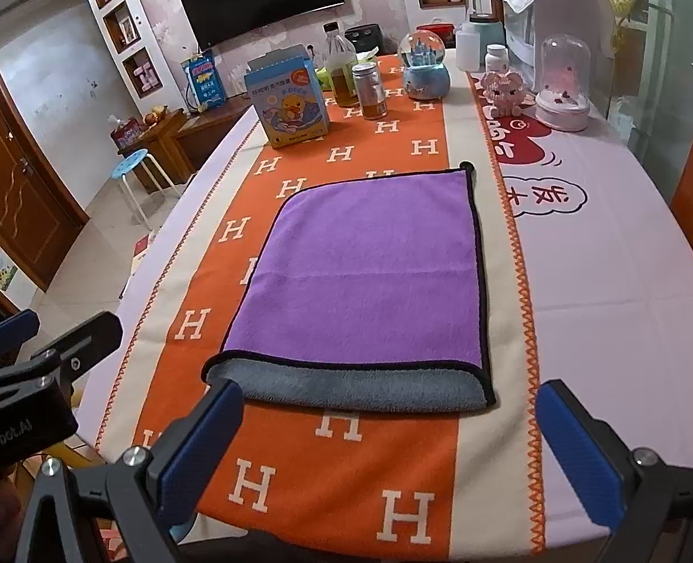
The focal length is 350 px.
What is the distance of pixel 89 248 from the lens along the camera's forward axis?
2.38m

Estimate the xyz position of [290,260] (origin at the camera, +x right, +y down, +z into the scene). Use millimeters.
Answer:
(-73, -26, 447)

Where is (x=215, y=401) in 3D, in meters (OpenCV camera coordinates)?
(-0.042, 0.037, 0.100)

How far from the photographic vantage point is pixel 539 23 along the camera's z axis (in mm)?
448

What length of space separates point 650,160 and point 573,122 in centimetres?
29.0

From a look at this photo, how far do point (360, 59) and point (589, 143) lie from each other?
56.4 centimetres

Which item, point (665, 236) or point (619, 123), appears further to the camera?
point (619, 123)

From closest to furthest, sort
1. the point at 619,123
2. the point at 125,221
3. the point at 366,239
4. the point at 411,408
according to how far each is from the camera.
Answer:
1. the point at 411,408
2. the point at 366,239
3. the point at 619,123
4. the point at 125,221

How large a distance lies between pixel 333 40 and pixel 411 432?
72.5cm

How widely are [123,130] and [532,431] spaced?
2.91m

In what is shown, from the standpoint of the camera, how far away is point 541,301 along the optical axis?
0.32m

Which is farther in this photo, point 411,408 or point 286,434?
point 286,434

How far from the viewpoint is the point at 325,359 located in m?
0.35

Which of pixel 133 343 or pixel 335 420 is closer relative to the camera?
pixel 335 420

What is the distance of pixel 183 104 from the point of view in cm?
233.4

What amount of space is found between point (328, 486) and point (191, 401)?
0.635 ft

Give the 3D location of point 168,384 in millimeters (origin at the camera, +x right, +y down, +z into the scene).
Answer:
(-227, 128, 386)

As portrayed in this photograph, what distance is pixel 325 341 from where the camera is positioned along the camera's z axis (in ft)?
1.18

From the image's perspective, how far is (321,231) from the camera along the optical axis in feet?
1.53

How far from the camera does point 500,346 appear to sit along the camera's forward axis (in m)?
0.30

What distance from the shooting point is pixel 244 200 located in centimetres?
58.6

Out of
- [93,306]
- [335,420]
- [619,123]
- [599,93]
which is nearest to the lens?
[335,420]

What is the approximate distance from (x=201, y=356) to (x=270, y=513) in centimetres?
20.7
